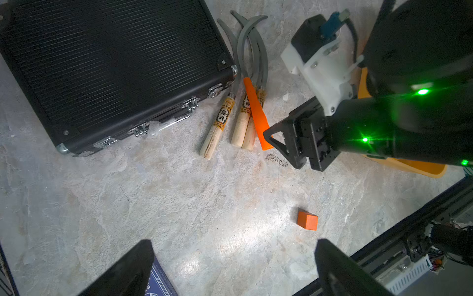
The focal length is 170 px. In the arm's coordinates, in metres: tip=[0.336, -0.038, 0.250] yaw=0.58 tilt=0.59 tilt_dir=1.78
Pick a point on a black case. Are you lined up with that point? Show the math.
Black case: pixel (110, 67)
Spot straight below the gripper: (204, 187)
Offset right in the picture ~ -0.145 m
Offset up in the picture ~ 0.179 m
Picture right, in the arm's axes = (cos(yaw), sin(yaw)) = (cos(0.58), sin(0.58)) = (0.836, 0.548)
Picture up, in the arm's axes = (-sin(yaw), cos(yaw)) = (-0.548, 0.836)
Move = offset right * picture right + offset up * picture up = -0.145 * (0.836, 0.548) + 0.179 * (-0.548, 0.836) = (-0.219, 0.070) m
New position = tip + move = (0.336, -0.038) + (-0.219, 0.070) = (0.117, 0.032) m
Distance to move = sqrt((-0.219)**2 + 0.070**2) = 0.230 m
Lined up (within 0.02 m)? 0.230 >= 0.02, so no
